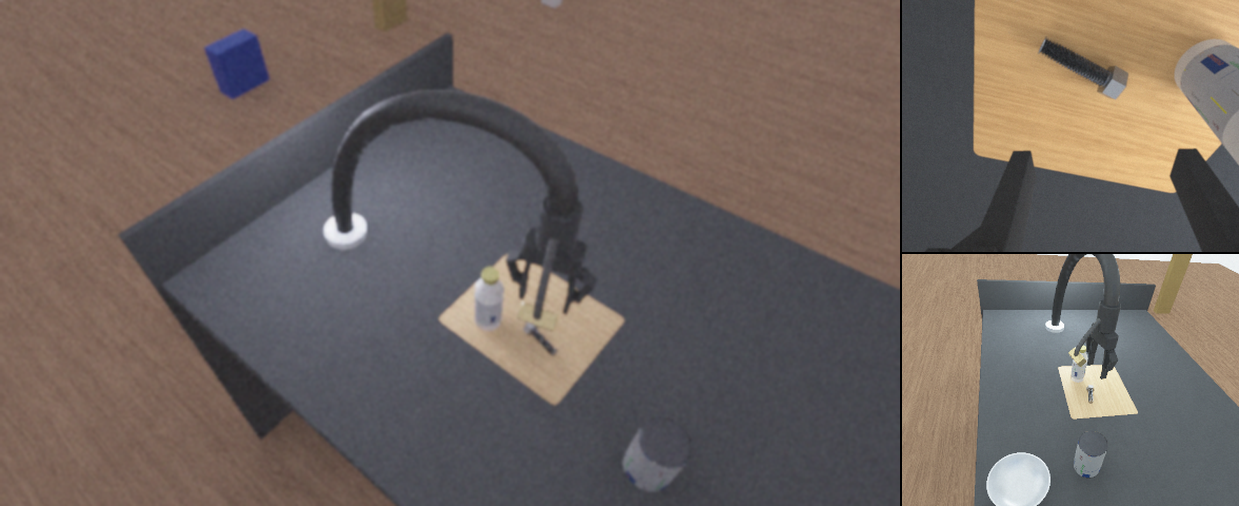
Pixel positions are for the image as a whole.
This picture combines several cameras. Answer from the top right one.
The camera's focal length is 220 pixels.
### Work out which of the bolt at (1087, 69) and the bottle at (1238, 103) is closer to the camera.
The bottle.

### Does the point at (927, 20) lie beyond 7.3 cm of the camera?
Yes.

